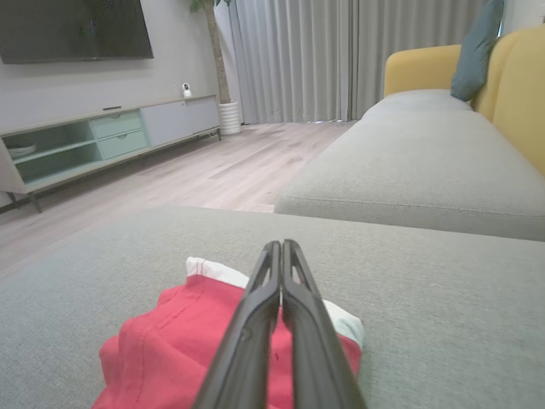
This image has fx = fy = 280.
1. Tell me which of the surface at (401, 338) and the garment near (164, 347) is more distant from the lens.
Farther: the surface at (401, 338)
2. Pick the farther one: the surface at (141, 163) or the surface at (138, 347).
The surface at (141, 163) is more distant.
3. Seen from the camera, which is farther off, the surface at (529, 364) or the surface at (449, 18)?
The surface at (449, 18) lies farther out.
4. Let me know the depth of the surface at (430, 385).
Close to 16.2 centimeters.
